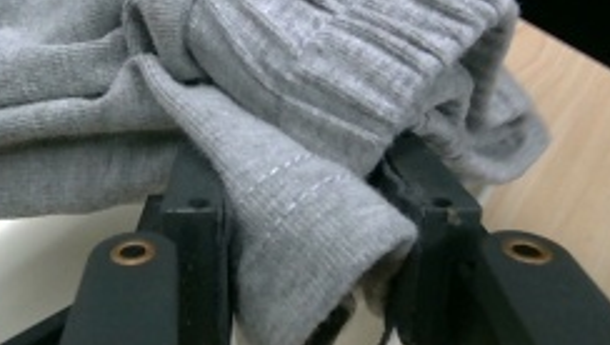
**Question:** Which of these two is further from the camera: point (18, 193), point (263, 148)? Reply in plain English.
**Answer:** Point (18, 193) is more distant.

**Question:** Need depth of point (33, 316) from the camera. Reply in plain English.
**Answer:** Looks like 8.7 in.

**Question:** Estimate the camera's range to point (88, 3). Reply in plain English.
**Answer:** It's roughly 4.0 in from the lens.

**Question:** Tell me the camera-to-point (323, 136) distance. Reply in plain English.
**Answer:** It's 3.5 in away.

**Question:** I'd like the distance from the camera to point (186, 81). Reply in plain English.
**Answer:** Around 3.9 in.

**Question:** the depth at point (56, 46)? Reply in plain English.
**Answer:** About 3.9 in from the camera.

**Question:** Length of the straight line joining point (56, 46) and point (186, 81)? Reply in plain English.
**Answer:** It's about 1.1 in.

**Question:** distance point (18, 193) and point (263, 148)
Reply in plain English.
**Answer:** Roughly 2.4 in in a straight line.

